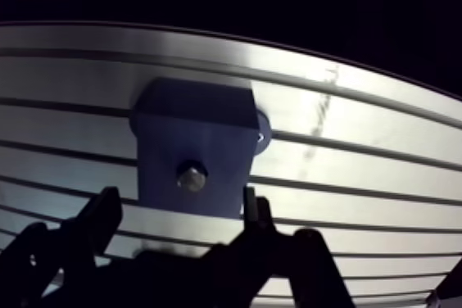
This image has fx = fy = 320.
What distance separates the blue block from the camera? The distance from the camera to the blue block is 0.185 m.
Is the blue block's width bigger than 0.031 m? Yes
